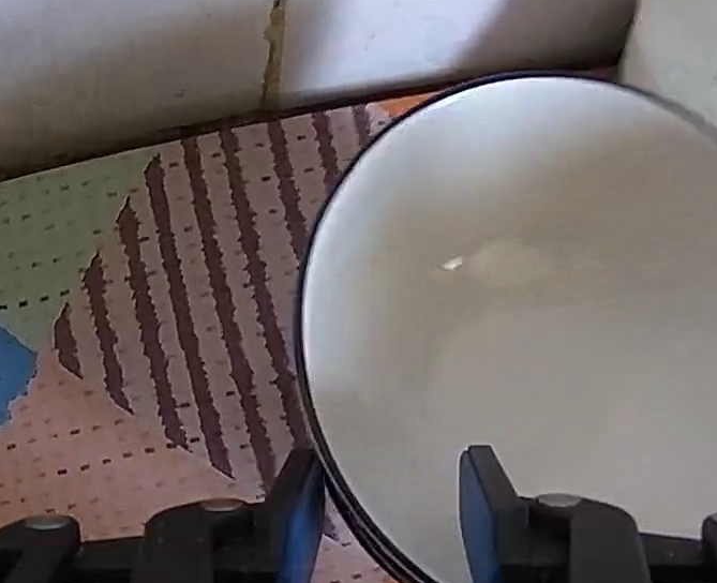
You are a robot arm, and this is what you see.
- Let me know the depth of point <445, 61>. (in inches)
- Its depth is about 9.0in.
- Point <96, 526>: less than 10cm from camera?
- No.
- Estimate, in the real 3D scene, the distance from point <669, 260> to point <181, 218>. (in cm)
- ~13.4cm
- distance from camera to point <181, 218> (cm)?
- The depth is 22.4cm.
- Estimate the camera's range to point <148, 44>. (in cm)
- The depth is 17.4cm.
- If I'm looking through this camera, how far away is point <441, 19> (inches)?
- 8.0in from the camera.
